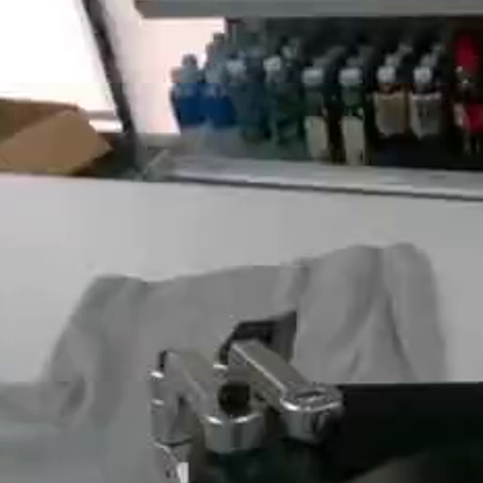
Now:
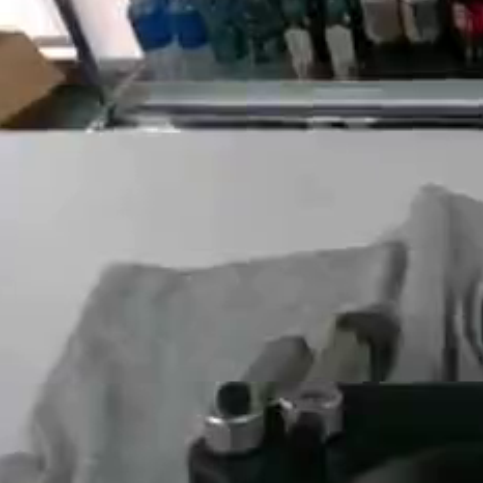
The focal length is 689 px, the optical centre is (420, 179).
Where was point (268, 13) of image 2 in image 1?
[292, 102]
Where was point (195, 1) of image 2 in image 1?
[229, 87]
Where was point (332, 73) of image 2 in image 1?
[344, 159]
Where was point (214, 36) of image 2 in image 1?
[242, 119]
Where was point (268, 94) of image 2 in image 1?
[287, 173]
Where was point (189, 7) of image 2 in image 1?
[223, 92]
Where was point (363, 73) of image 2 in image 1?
[372, 161]
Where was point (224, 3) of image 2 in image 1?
[254, 90]
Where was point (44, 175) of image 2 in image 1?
[81, 209]
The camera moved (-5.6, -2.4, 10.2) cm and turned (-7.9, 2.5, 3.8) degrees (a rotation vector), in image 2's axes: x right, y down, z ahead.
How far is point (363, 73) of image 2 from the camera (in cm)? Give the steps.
Match in image 1: (372, 161)
Lens distortion: small
With the camera's turn undone = (372, 161) rotated by (7.9, -2.5, -3.8) degrees = (337, 69)
Disparity in x = 337 - 363 = -26 px
Pixels from centre = 337 - 420 = -83 px
Depth = (focal length · move right - pixels from centre · move ahead) / disparity = (689 · (-5.6) - (-83) · 10.2) / (-26) = (-3858.4 - (-846.6)) / (-26) = -3011.8 / (-26) = 115.8 cm
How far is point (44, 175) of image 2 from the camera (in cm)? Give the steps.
Match in image 1: (81, 209)
Lens distortion: small
With the camera's turn undone = (81, 209) rotated by (7.9, -2.5, -3.8) degrees = (42, 137)
Disparity in y = 137 - 175 = -38 px
Pixels from centre = 137 - 179 = -42 px
Depth = (focal length · move down - pixels from centre · move ahead) / disparity = (689 · (-2.4) - (-42) · 10.2) / (-38) = (-1653.6 - (-428.4)) / (-38) = -1225.2 / (-38) = 32.2 cm
